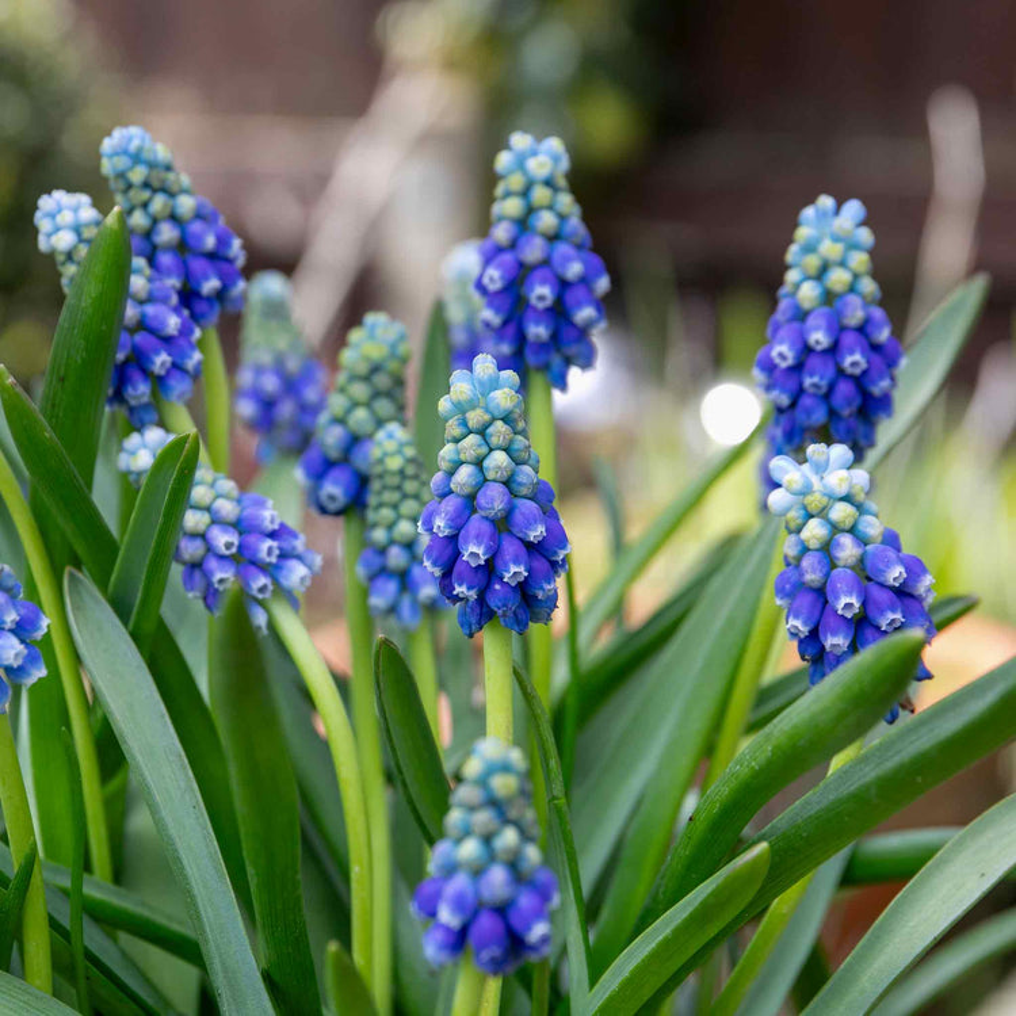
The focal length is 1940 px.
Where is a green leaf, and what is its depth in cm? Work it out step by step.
Position in the image: (660, 743)
Endpoints: (595, 958), (774, 519)
Size in the image = √((774 − 595)² + (958 − 519)²) = 474 px
Actual size ≈ 8.1 cm
Depth = focal length × actual size ÷ size in the image = 1940 × 8.1 ÷ 474 = 33.2 cm
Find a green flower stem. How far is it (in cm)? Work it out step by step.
Position in the image: (342, 772)
Endpoints: (282, 599), (369, 986)
Size in the image = √((369 − 282)² + (986 − 599)²) = 397 px
Actual size ≈ 5.9 cm
Depth = focal length × actual size ÷ size in the image = 1940 × 5.9 ÷ 397 = 28.8 cm
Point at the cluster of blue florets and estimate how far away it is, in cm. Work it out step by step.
Position in the image: (841, 564)
Endpoints: (809, 447), (890, 721)
Size in the image = √((890 − 809)² + (721 − 447)²) = 286 px
Actual size ≈ 3.8 cm
Depth = focal length × actual size ÷ size in the image = 1940 × 3.8 ÷ 286 = 25.8 cm
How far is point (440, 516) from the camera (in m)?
0.253
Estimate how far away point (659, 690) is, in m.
0.335
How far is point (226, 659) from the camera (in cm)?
24.4
